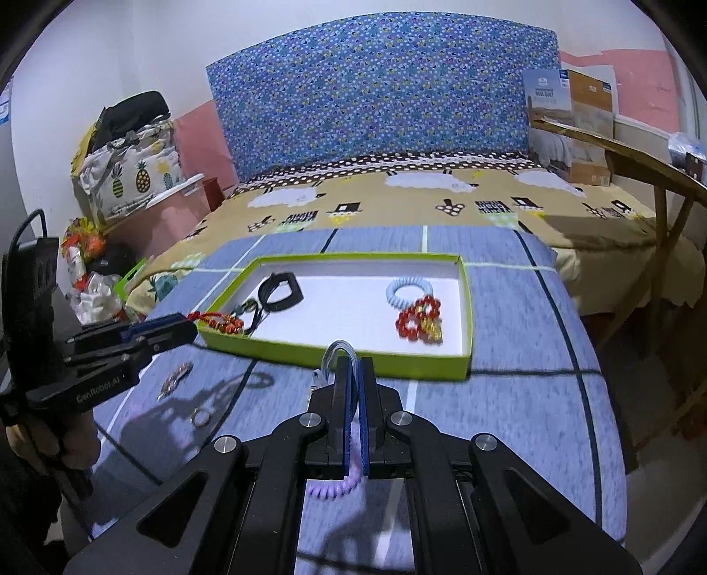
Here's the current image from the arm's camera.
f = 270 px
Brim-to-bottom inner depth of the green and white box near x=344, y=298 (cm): 3
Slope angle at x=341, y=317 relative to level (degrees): 1
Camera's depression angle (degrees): 35
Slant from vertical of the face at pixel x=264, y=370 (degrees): 90
